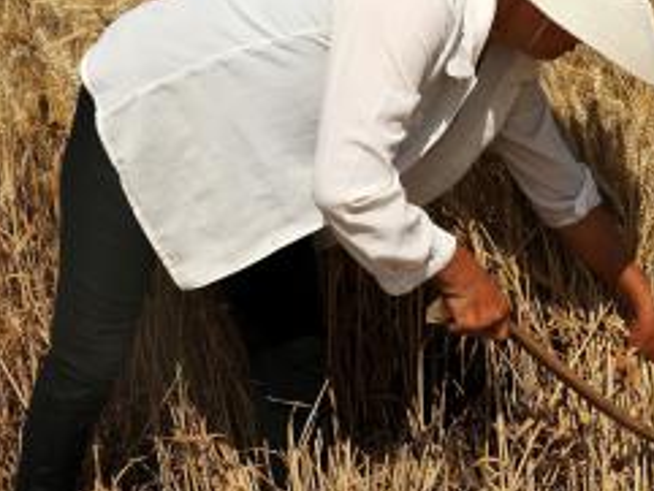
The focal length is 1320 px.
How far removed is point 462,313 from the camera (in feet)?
6.79

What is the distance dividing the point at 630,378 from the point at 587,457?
176 mm

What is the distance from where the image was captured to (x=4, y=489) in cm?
272

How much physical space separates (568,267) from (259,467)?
0.73 m

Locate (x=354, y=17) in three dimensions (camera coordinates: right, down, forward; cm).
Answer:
(4, -33, 191)

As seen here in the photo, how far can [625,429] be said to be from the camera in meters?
2.48

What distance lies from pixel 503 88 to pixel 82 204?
737 mm

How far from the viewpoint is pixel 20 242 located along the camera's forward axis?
8.60ft

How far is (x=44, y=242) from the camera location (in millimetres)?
2641

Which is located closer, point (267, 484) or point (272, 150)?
point (272, 150)

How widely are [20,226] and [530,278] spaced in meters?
0.99

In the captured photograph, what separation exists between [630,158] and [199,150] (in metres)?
0.88

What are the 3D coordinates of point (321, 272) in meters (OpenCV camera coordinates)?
(-0.01, 0.05, 2.71)

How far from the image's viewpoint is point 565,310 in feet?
8.20

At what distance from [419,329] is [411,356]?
0.07 meters

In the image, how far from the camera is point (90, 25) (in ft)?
11.8

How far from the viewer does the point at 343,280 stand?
8.82ft

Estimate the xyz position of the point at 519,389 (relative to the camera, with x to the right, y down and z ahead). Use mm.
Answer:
(375, 278, 2556)

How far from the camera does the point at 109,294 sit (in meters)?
2.29

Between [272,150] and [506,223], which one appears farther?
[506,223]
